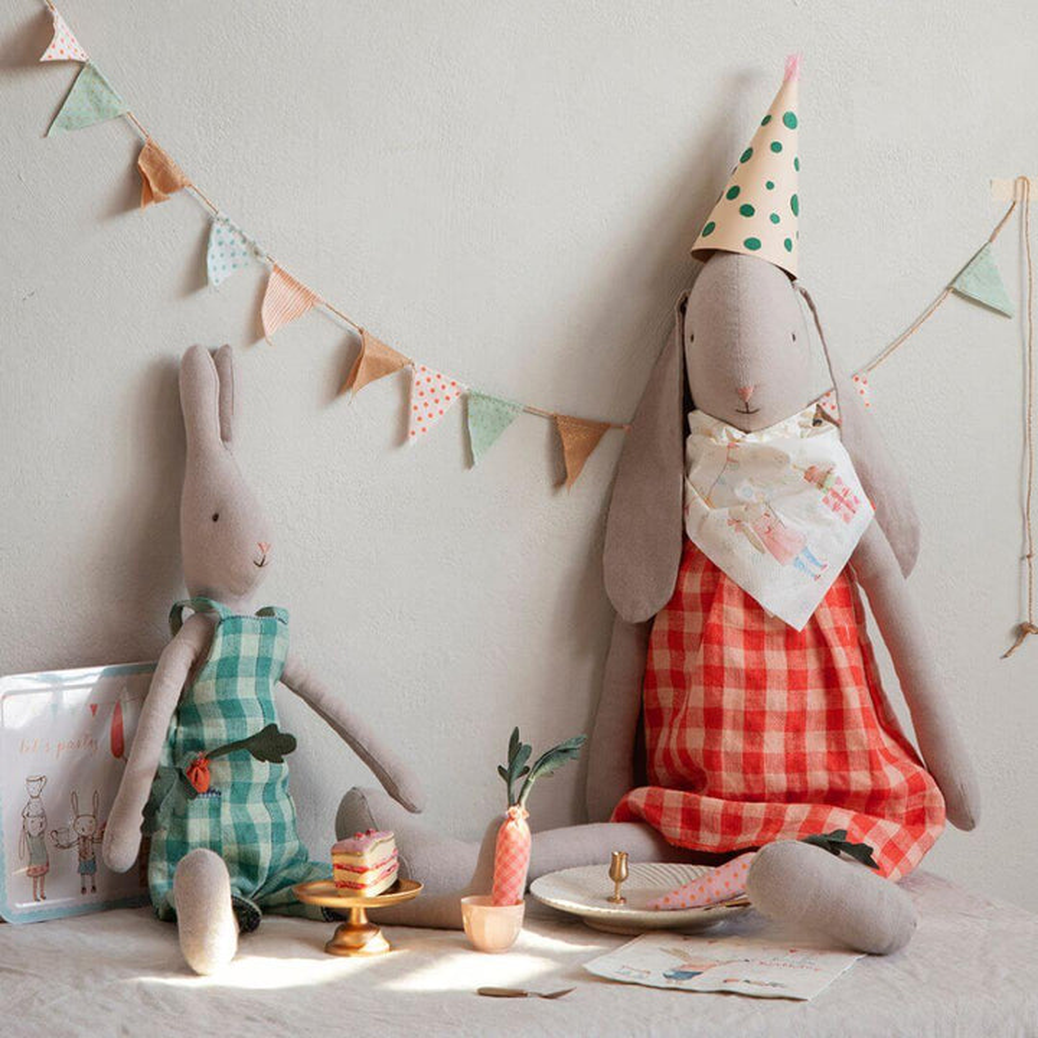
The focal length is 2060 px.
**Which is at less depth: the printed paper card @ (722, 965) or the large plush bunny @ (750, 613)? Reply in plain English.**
The printed paper card @ (722, 965) and the large plush bunny @ (750, 613) differ in depth, and the closer of them is the printed paper card.

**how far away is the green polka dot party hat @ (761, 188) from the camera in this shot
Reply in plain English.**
Measured from the camera, the green polka dot party hat @ (761, 188) is 1.36 metres away.

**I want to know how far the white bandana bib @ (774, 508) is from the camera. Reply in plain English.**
The estimated depth of the white bandana bib @ (774, 508) from the camera is 1.33 metres.

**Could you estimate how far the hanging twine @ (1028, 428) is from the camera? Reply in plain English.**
The hanging twine @ (1028, 428) is at a depth of 1.49 metres.

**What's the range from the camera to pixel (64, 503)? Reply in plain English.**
Pixel (64, 503) sits 1.29 metres from the camera.

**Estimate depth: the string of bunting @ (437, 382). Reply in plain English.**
The distance from the camera to the string of bunting @ (437, 382) is 1.36 metres.

